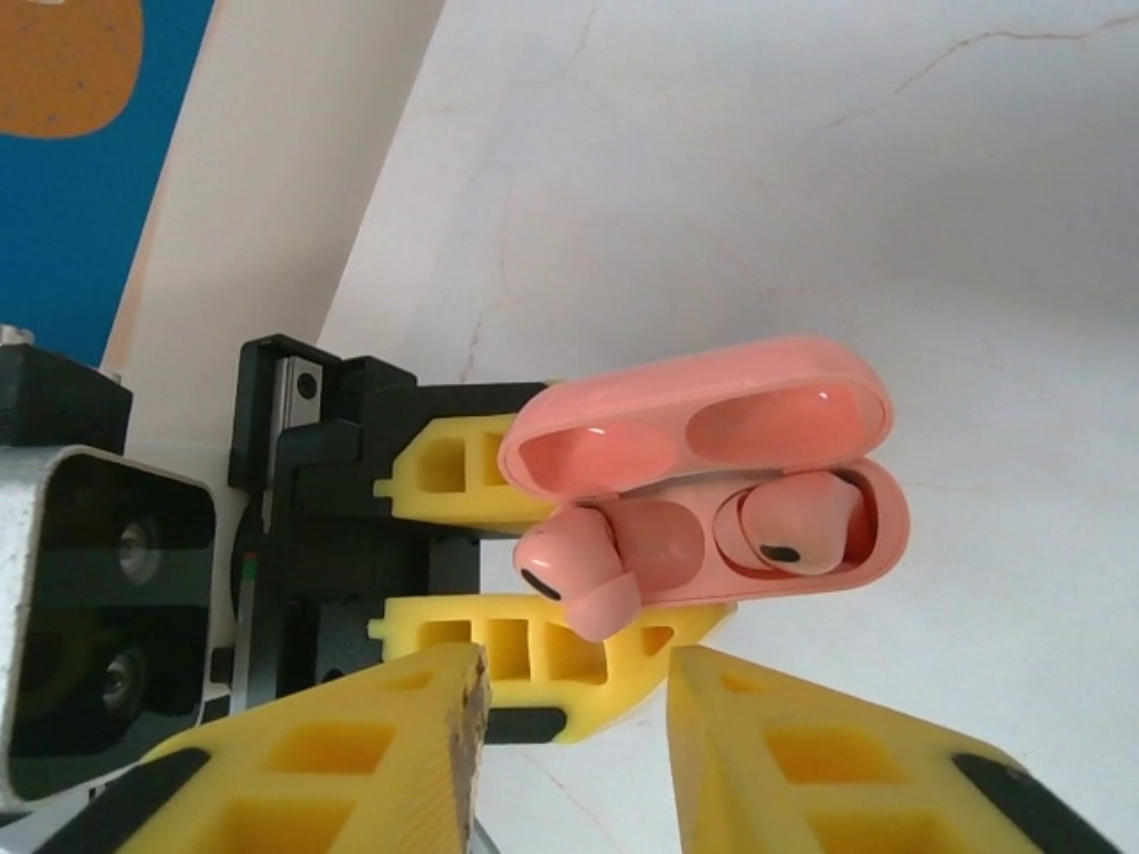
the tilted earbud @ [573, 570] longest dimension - 0.019 meters.
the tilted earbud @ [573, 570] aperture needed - 0.012 meters.
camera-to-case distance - 0.092 meters.
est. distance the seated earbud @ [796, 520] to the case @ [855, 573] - 0.014 meters.
